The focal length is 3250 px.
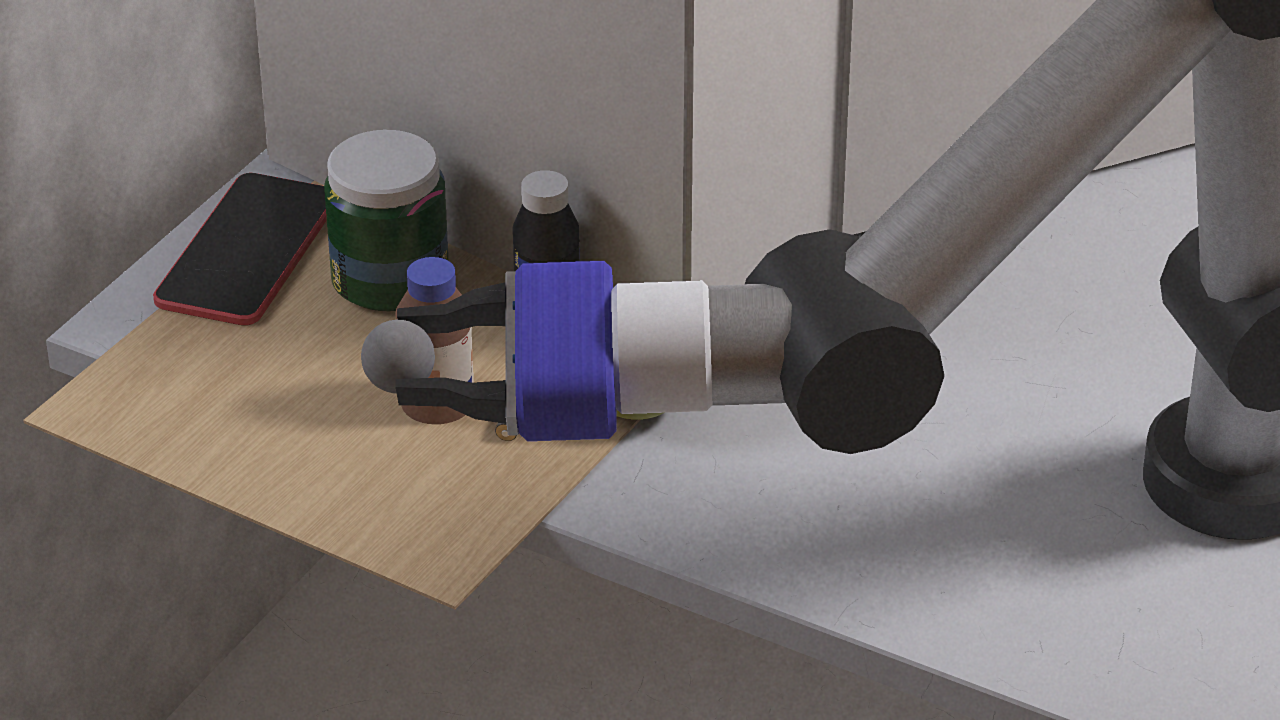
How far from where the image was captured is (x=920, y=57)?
7.084 feet

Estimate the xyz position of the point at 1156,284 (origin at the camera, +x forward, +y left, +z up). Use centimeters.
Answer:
(219.1, -34.9, 5.1)

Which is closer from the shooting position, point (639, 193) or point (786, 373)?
point (786, 373)

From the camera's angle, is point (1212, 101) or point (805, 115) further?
point (805, 115)

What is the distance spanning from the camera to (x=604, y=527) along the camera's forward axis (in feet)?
6.549

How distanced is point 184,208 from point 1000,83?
36.28 inches

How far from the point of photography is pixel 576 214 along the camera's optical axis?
2125mm

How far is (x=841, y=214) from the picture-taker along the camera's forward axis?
2.215 m

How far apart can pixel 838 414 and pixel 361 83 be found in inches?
23.67

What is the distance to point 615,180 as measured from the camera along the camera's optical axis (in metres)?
2.084

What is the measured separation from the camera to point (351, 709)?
10.245ft

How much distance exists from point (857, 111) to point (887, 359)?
488mm

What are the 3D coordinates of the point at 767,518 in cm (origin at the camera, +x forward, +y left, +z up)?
(200.3, -7.9, -9.8)

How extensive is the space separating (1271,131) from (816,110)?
0.405 meters

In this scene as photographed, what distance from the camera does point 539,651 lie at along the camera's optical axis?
10.453 ft

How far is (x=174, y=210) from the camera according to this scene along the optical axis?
2844 millimetres

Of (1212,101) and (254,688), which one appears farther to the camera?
(254,688)
